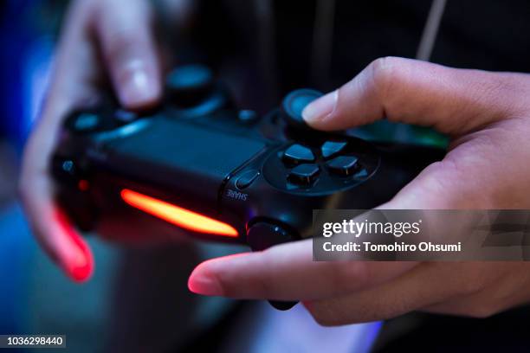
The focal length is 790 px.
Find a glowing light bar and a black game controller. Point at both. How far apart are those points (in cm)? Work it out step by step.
Glowing light bar: at (177, 215), depth ≈ 23.3 cm
Black game controller: at (218, 169), depth ≈ 22.1 cm
Gap across the image ≈ 1.8 cm
Depth gap = 23.3 − 22.1 = 1.2 cm
Distance = √(gap across the image² + depth gap²) = √(1.8² + 1.2²) = 2.2 cm
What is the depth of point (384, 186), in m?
0.210
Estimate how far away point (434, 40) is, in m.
0.264
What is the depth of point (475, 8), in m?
0.258
